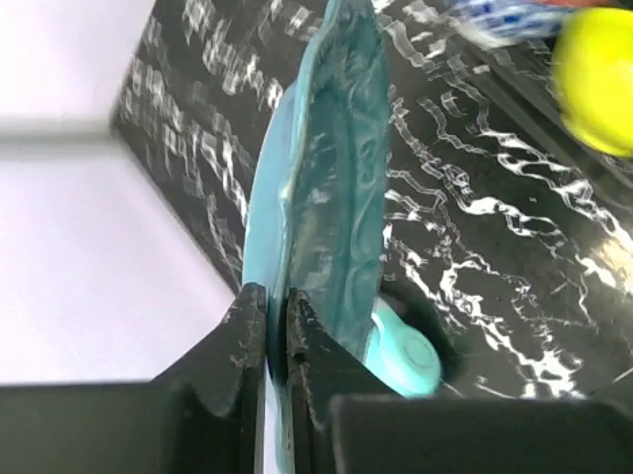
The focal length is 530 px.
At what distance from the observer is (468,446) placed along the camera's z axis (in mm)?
32

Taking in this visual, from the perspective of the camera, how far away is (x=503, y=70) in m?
0.457

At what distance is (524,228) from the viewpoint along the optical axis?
0.470m

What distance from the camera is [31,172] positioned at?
68.8 centimetres

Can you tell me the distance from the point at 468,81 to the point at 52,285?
49.4cm

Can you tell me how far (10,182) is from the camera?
65.8 cm

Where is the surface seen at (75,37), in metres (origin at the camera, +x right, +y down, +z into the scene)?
(-0.323, -0.268, 0.676)

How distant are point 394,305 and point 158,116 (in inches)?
17.24

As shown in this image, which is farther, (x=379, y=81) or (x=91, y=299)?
(x=91, y=299)

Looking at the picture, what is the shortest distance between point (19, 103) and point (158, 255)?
11.22 inches

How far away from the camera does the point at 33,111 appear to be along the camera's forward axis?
71.6 cm

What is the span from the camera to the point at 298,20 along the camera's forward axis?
1.890 ft

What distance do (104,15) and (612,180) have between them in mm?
633

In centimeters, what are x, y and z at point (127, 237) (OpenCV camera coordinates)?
(-25.5, 0.0, 70.1)

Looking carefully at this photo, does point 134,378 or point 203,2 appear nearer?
point 134,378

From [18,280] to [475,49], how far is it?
1.738ft

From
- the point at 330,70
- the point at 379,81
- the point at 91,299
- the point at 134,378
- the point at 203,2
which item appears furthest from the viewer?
the point at 203,2

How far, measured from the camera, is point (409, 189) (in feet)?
1.736

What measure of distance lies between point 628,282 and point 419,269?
7.06 inches

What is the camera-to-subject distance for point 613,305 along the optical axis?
0.438 meters

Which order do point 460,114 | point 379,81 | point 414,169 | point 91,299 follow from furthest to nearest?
1. point 91,299
2. point 414,169
3. point 460,114
4. point 379,81

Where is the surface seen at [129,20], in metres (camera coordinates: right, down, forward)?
(-0.264, -0.305, 0.716)
